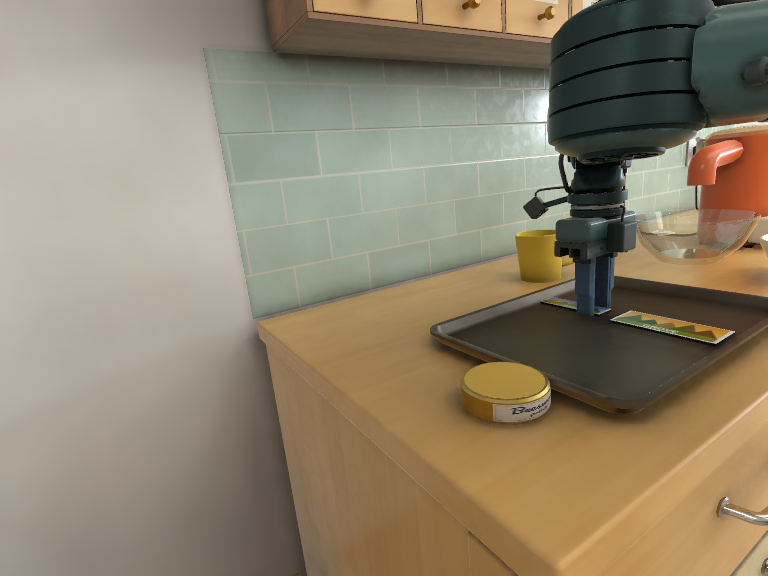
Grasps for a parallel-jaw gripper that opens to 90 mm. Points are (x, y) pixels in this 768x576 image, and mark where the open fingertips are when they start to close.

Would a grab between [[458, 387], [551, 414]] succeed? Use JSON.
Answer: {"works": true}

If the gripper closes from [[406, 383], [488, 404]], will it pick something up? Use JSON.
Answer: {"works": false, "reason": "finger_hits_object"}

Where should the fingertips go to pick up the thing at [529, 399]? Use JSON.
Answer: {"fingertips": [[455, 395], [556, 399]]}

